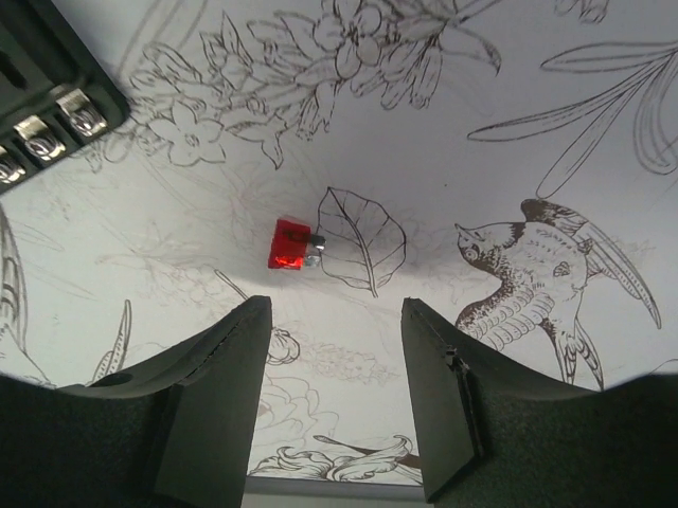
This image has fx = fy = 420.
The surface at (362, 286) and the surface at (176, 433): distance? Roughly is fine.
Approximately 11 centimetres.
What distance separates the surface at (523, 324) from the camera? Roughly is fine.
Around 19 centimetres.
Estimate how far from the lens the surface at (469, 85) is. Roughly is fine.
Looks like 13 centimetres.
The surface at (469, 85) and the surface at (452, 186): distance? Roughly is fine.
Around 3 centimetres.
The surface at (645, 71): how much farther than the surface at (543, 385)? Roughly is fine.
6 centimetres.
